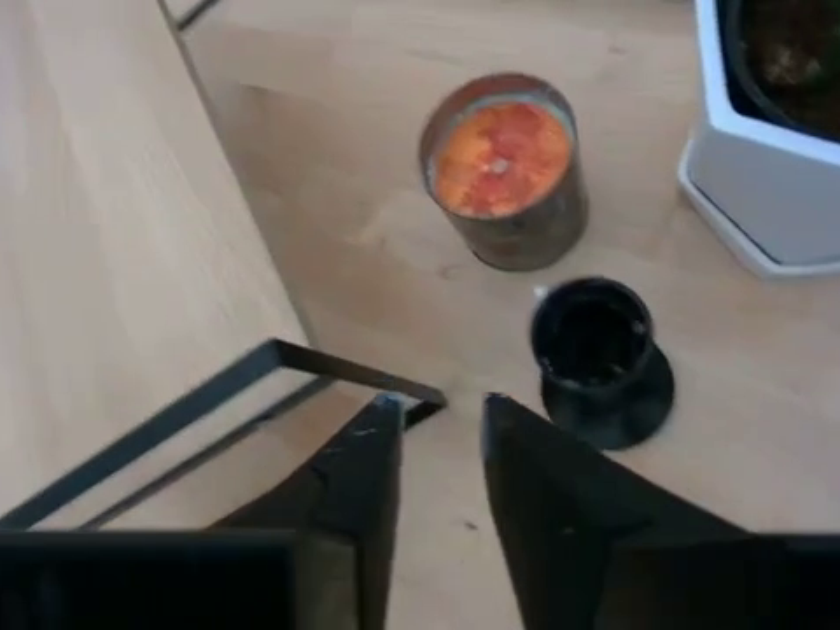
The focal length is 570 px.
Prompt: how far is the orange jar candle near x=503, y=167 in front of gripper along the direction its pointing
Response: Around 0.196 metres

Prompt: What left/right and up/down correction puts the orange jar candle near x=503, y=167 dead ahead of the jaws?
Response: Right 0.050 metres; up 0.028 metres

